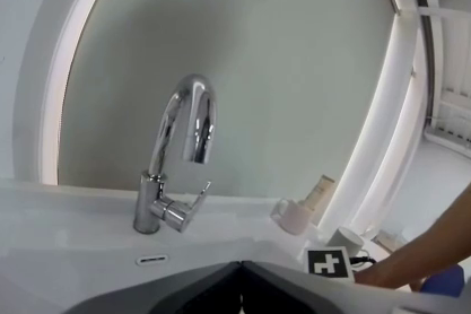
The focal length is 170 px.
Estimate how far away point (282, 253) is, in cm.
40.4
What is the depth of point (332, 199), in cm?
125.9
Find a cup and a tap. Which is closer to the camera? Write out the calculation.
Cup: pixel (294, 218), depth ≈ 48.4 cm
Tap: pixel (154, 208), depth ≈ 25.6 cm
Comparison: 25.6 < 48.4
Answer: tap
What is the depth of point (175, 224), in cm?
24.9
